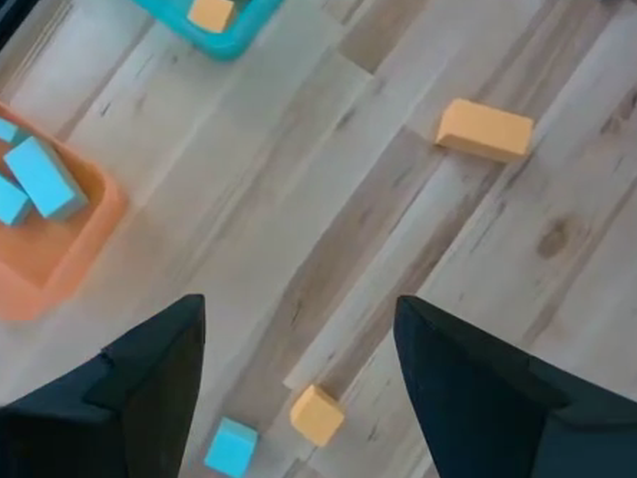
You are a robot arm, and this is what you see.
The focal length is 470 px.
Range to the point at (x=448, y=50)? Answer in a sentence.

That's 0.399 m.

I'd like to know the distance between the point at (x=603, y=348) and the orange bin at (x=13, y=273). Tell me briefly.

Close to 0.483 m.

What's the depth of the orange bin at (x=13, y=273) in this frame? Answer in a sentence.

I'd estimate 0.361 m.

